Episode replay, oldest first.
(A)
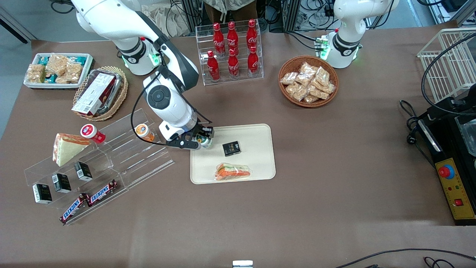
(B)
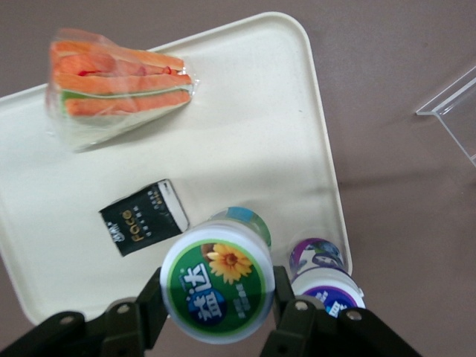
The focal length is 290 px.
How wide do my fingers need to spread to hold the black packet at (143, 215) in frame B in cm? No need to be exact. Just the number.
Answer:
5
